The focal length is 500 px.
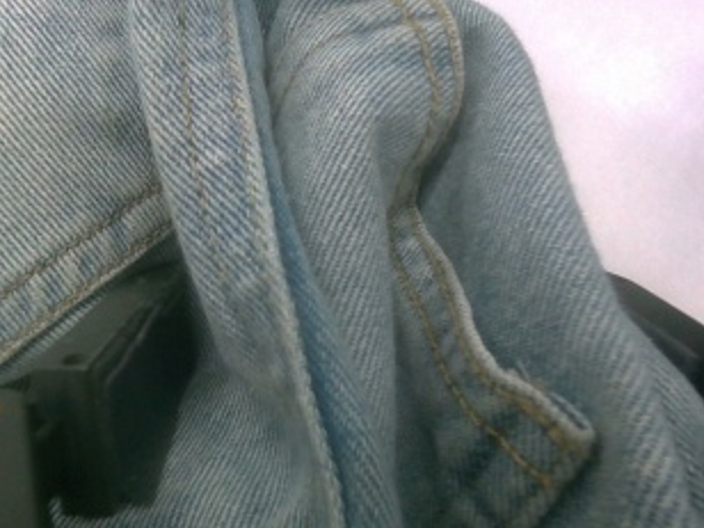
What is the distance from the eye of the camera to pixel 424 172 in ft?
0.312

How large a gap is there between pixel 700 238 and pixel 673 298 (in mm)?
32

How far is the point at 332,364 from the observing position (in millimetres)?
74

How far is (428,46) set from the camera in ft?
0.292

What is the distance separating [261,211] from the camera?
0.239ft

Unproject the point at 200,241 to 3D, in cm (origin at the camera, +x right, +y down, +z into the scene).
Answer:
(-2.2, -0.3, 7.2)

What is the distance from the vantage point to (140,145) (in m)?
0.081

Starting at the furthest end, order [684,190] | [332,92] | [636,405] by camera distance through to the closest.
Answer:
[684,190] → [332,92] → [636,405]

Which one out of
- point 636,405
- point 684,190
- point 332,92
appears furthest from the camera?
point 684,190

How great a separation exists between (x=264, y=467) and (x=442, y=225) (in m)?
0.052

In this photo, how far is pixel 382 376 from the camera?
7.8 cm

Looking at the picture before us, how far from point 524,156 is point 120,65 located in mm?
69

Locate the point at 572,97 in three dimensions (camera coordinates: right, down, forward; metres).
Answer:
(0.093, -0.071, 0.216)

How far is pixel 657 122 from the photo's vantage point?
21.4cm

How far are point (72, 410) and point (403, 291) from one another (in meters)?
0.053

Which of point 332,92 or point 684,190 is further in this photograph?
point 684,190

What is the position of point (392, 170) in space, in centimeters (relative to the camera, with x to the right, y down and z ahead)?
(0.7, -1.7, 8.9)

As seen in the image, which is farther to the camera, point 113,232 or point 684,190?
point 684,190

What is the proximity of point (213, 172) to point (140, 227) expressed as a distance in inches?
0.90

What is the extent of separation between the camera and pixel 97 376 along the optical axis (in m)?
0.061

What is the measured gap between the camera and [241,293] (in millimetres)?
73

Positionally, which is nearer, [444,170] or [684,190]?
[444,170]

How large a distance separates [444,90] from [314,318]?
0.157ft
